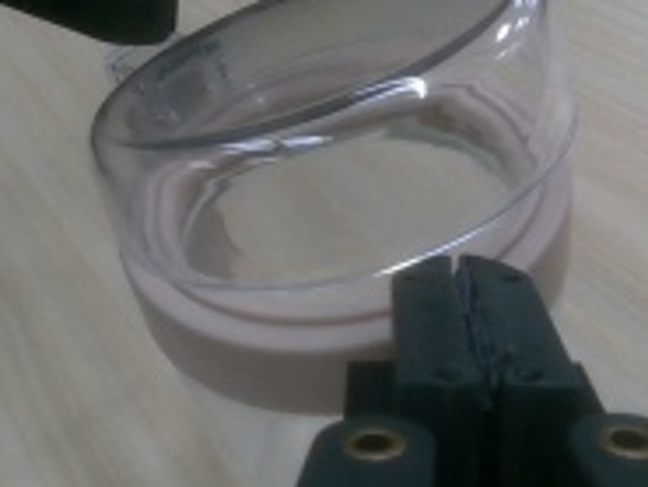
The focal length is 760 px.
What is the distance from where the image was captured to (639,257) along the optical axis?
227 mm

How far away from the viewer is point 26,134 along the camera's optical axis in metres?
0.34

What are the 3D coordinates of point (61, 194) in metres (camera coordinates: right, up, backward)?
(-0.100, 0.019, -0.303)

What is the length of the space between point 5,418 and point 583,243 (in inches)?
7.19

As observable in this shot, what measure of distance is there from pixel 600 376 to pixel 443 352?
0.455 ft

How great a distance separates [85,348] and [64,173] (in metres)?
0.10

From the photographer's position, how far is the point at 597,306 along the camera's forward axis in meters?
0.22

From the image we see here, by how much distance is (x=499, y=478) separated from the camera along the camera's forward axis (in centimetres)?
7.3

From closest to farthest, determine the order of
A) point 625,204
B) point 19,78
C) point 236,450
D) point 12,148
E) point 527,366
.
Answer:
point 527,366
point 236,450
point 625,204
point 12,148
point 19,78

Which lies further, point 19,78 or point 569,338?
point 19,78

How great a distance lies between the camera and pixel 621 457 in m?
0.06

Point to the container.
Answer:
(345, 162)

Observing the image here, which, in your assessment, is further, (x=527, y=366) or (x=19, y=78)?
(x=19, y=78)

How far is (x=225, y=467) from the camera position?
7.94 inches

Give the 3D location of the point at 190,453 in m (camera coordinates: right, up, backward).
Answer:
(-0.035, -0.057, -0.207)

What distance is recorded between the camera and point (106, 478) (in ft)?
0.68

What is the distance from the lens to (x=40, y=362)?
24.3 centimetres

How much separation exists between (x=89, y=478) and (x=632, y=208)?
183 mm
